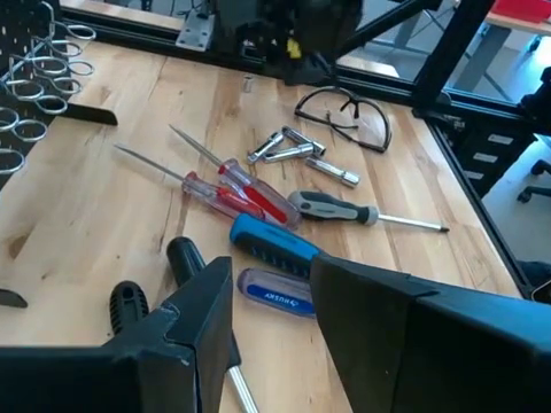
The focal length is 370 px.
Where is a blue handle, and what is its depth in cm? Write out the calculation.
Position in the image: (265, 240)
Opposite edges: (265, 261), (281, 228)
Apparent span = sqrt((281 - 265)**2 + (261 - 228)**2) = 37 px
Real span ~ 3.4 cm
Distance from the camera = focal length * real span / apparent span = 370 * 3.4 / 37 = 34.0 cm
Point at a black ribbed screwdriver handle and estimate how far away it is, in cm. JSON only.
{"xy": [184, 254], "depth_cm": 31.9}
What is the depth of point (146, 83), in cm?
56.1
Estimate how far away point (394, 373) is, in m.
0.064
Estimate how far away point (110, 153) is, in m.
0.432
